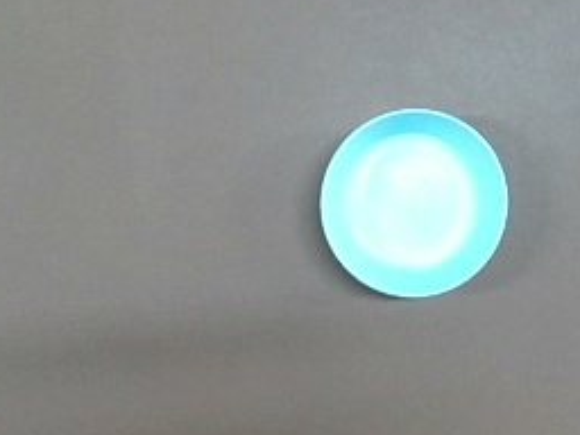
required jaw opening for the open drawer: Not visible
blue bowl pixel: (x=413, y=202)
